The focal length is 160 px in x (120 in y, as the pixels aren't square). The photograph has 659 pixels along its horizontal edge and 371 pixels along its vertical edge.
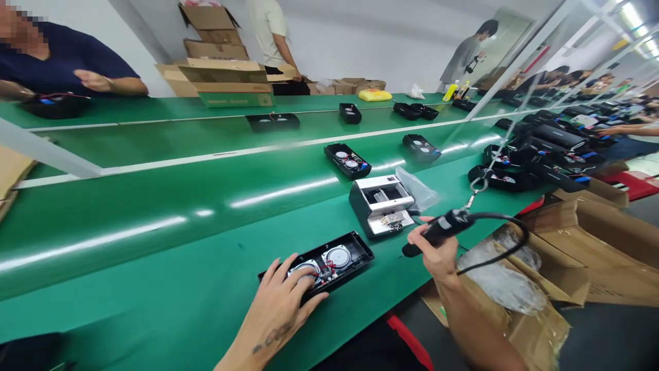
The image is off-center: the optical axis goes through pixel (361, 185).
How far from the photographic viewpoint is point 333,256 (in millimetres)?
378

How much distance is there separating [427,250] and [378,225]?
0.160 meters

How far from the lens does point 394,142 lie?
857mm

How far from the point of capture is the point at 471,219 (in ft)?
0.724

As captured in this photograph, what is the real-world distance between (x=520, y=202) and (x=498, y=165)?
0.242 meters

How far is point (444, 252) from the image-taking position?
0.902 feet

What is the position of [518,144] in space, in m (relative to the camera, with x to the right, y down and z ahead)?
(0.932, -0.320, 0.961)

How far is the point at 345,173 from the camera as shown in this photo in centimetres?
61.1

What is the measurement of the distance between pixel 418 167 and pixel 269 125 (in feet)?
2.629

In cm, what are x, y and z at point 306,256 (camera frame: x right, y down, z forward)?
(-13.0, 22.1, 37.9)

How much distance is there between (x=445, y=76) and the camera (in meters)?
2.549

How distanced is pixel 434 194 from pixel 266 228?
46.5 cm

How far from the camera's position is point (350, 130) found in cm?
104.3

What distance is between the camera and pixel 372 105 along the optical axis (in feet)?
4.157

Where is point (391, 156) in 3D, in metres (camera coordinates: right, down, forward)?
(0.155, -0.201, 0.845)

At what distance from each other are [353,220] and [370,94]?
1.358 meters

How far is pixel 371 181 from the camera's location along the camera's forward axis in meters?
0.434
